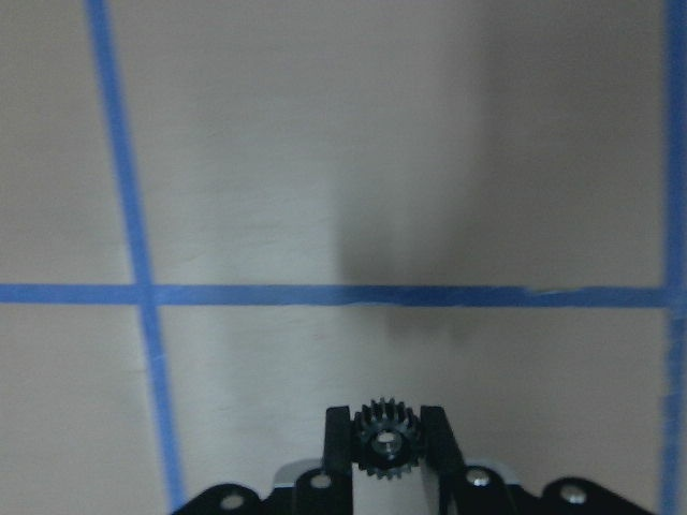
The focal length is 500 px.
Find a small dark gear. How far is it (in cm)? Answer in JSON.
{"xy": [388, 429], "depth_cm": 14.5}
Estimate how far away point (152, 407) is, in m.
0.252
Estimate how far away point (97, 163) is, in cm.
23.2
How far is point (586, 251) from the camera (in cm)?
22.5
